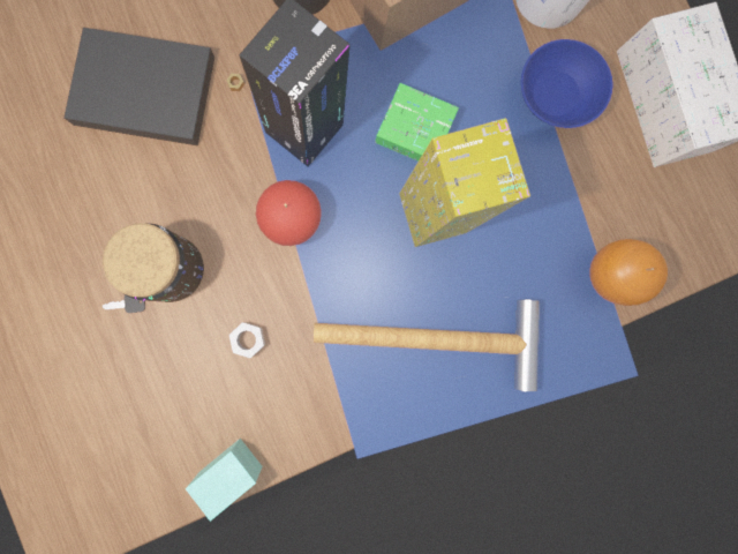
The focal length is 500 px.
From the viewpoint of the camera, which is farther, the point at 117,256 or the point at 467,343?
the point at 467,343

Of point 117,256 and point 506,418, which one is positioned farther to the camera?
point 506,418

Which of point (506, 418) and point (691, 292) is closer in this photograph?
point (691, 292)

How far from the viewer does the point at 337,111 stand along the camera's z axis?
58.1 centimetres

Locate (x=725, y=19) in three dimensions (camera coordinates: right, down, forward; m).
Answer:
(1.100, -0.801, 1.665)

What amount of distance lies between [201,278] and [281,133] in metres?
0.207

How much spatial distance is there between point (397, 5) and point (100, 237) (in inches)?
18.20

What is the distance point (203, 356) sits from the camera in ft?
2.034

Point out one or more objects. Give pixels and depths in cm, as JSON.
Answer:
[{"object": "box", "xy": [298, 80], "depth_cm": 45.1}, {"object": "block", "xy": [225, 479], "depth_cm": 55.3}, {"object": "hammer", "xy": [453, 341], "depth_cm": 62.3}]

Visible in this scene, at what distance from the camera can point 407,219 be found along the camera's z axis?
0.649m

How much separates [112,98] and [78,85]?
4.7 centimetres

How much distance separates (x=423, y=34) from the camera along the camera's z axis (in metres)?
0.675

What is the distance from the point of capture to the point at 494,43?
2.237 feet

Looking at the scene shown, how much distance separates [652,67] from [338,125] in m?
0.386

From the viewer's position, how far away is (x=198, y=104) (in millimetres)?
616

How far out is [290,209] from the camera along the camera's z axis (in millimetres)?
569

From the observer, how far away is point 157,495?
23.73 inches

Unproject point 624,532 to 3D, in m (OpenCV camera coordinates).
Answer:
(0.732, 0.738, 1.521)
